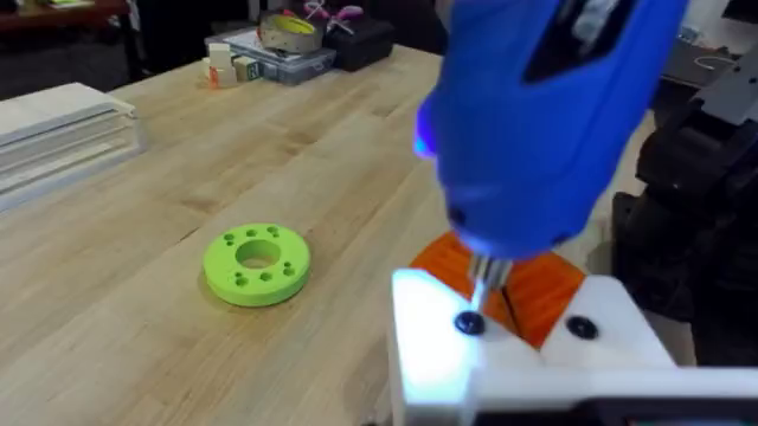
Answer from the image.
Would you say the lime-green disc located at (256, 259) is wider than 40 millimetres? yes
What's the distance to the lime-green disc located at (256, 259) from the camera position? Depth: 38.8 centimetres.
